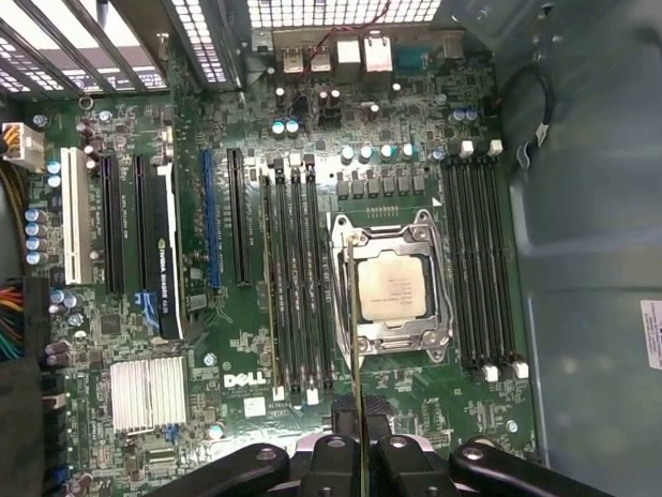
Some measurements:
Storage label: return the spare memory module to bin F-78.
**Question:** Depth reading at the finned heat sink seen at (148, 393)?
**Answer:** Close to 26.1 centimeters.

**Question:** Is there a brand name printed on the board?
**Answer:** Yes, the board has a brand name printed on it.

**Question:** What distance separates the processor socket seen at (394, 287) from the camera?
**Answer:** The depth is 27.8 centimeters.

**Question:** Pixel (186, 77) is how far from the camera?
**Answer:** It's roughly 24.3 centimeters from the lens.

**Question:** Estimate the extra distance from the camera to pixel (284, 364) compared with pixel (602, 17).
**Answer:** About 7.6 centimeters.

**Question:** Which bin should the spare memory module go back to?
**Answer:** Bin F-78

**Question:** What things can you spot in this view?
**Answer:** Circuit board, processor, memory slots, graphics card, heat sink, cables, capacitors, gripper

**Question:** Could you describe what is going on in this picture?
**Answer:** The camera looks down into an open computer case with a green circuit board inside. A processor sits in a metal frame among rows of slots, and a graphics card is plugged in on the left. Black gripper parts reach in from the bottom edge.

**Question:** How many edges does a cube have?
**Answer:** Twelve edges

